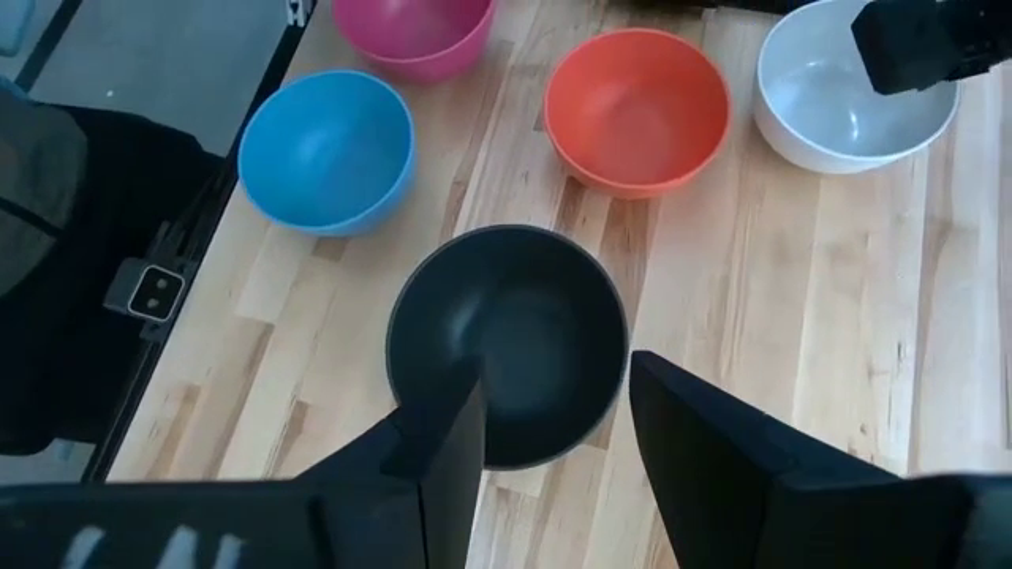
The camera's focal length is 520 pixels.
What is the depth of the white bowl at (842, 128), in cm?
44.3
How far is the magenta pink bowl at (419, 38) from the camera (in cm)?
47.4
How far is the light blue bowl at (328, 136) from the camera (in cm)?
43.7
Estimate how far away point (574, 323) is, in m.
0.38
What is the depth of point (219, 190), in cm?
50.6
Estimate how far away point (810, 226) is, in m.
0.45
